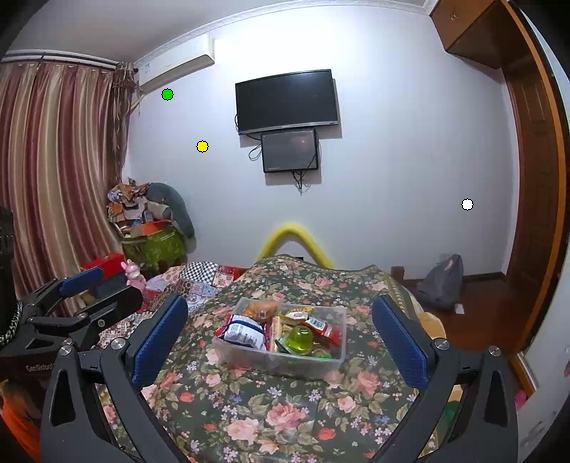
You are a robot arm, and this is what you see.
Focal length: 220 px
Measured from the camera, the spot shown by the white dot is 1.25m away.
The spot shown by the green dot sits 1.56m from the camera.
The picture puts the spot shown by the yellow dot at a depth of 1.64m.
